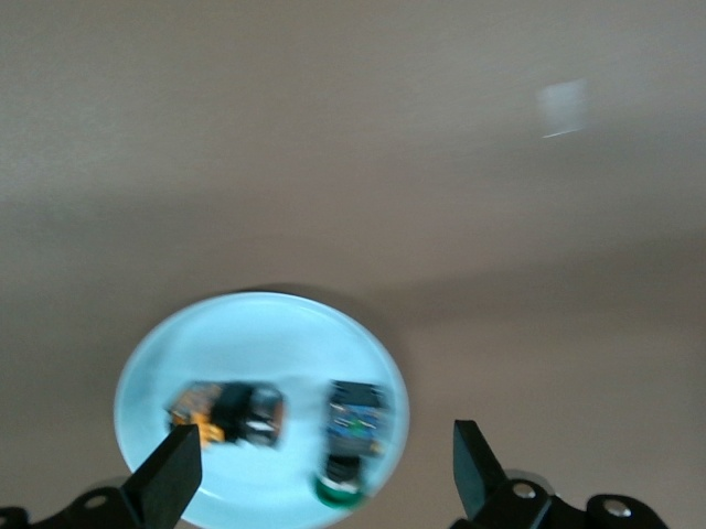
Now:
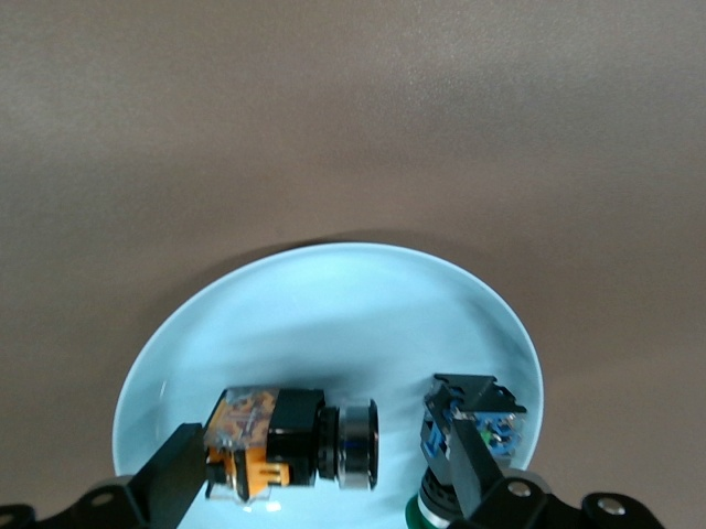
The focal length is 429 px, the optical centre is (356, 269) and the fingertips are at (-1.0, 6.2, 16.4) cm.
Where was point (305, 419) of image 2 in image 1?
[235, 402]
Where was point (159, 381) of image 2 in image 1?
[145, 372]
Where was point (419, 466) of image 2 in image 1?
[325, 448]
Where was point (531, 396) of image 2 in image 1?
[394, 398]
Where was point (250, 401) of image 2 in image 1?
[204, 389]
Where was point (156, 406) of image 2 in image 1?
[143, 388]
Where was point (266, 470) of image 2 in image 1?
[209, 431]
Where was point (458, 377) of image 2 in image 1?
[347, 383]
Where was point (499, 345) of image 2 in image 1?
[373, 364]
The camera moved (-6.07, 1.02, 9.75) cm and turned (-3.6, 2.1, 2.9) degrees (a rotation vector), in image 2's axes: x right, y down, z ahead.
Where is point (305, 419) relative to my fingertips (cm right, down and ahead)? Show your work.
In image 1: (235, 402)
Lens distortion: small
Without the rotation = (235, 402) rotated by (3.6, -2.1, -2.9) degrees = (226, 380)
Disparity in x = 226 - 305 = -79 px
Pixels from centre = 226 - 356 = -130 px
Depth = (focal length * move right - pixels from centre * move ahead) / disparity = (429 * (-6.07) - (-130) * 9.75) / (-79) = (-2604.03 - (-1267.5)) / (-79) = -1336.53 / (-79) = 16.9 cm
Right of the camera = (x - centre x) * depth / focal length = (305 - 356) * 16.9 / 429 = -2.0 cm
Down from the camera = (y - centre y) * depth / focal length = (419 - 269) * 16.9 / 429 = 5.9 cm
Offset = (right, down, depth) - fingertips = (-2.0, 5.9, 16.9) - (-1.0, 6.2, 16.4) = (-1.0, -0.3, 0.5) cm
Would the fingertips close on that exact spot? yes
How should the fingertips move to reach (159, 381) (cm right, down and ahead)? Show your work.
In image 1: (145, 372)
Lens distortion: small
Without the rotation = (145, 372) rotated by (3.6, -2.1, -2.9) degrees = (133, 356)
Disparity in x = 133 - 159 = -26 px
Pixels from centre = 133 - 356 = -223 px
Depth = (focal length * move right - pixels from centre * move ahead) / disparity = (429 * (-6.07) - (-223) * 9.75) / (-26) = (-2604.03 - (-2174.25)) / (-26) = -429.78 / (-26) = 16.5 cm
Right of the camera = (x - centre x) * depth / focal length = (159 - 356) * 16.5 / 429 = -7.6 cm
Down from the camera = (y - centre y) * depth / focal length = (381 - 269) * 16.5 / 429 = 4.3 cm
Offset = (right, down, depth) - fingertips = (-7.6, 4.3, 16.5) - (-1.0, 6.2, 16.4) = (-6.6, -1.9, 0.1) cm
Would the fingertips close on that exact spot? no
